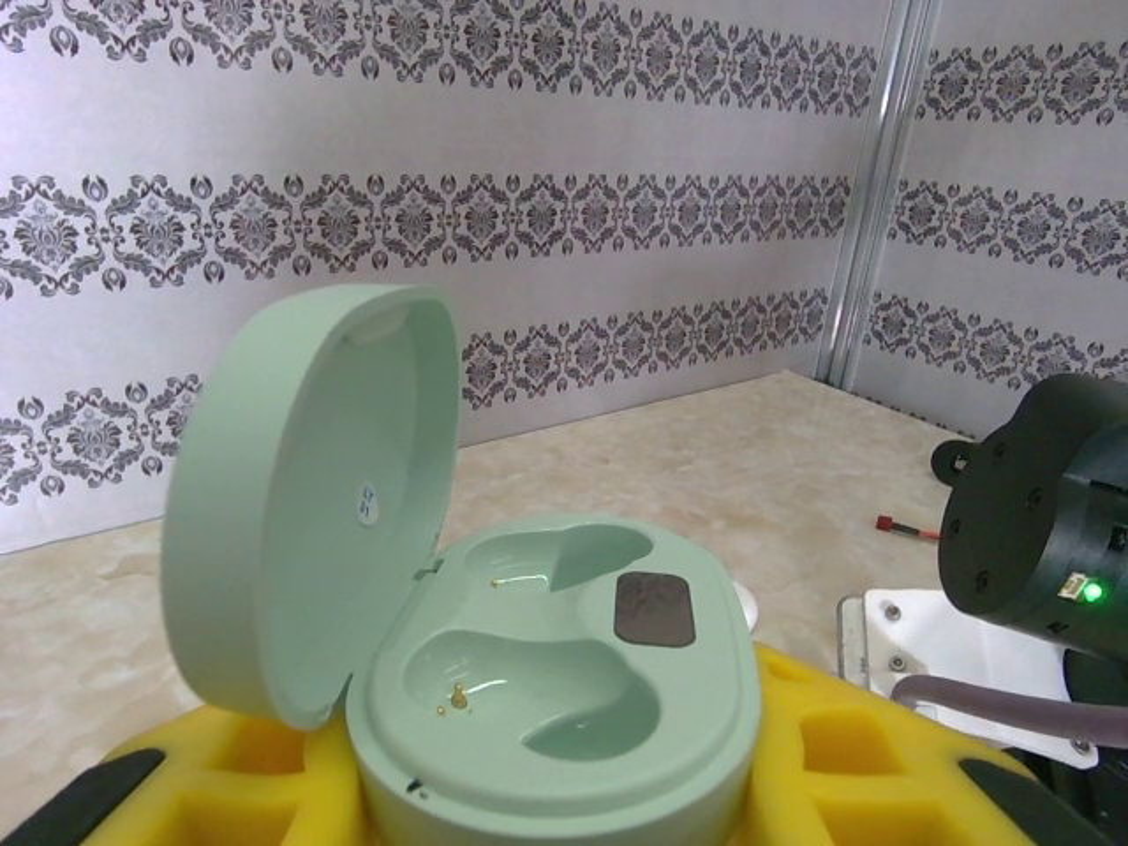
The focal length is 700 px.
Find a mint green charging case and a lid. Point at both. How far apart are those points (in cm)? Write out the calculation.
Mint green charging case: pixel (541, 679), depth ≈ 7.0 cm
Lid: pixel (311, 489), depth ≈ 7.3 cm
Difference across the image ≈ 3.1 cm
Depth difference = 7.3 - 7.0 = 0.3 cm
Straight-line distance = sqrt(difference across the image^2 + depth difference^2) = sqrt(3.1^2 + 0.3^2) = 3.1 cm
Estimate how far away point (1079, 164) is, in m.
0.667
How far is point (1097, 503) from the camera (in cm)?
16.5
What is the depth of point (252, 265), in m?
0.487
